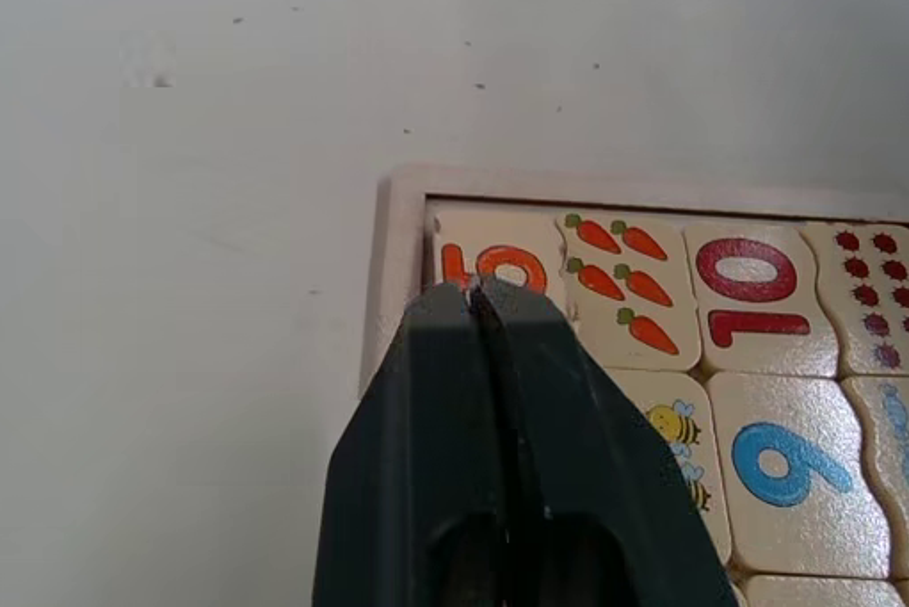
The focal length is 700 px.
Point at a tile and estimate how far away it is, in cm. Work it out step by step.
Pixel: (804, 515)
Opposite edges: (785, 378), (815, 573)
Size in the image = √((815 - 785)² + (573 - 378)²) = 197 px
Actual size ≈ 3.5 cm
Distance from the camera = focal length × actual size / size in the image = 700 × 3.5 / 197 = 12.4 cm
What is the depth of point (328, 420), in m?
0.133
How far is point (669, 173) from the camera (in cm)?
16.9
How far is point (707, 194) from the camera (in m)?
0.165
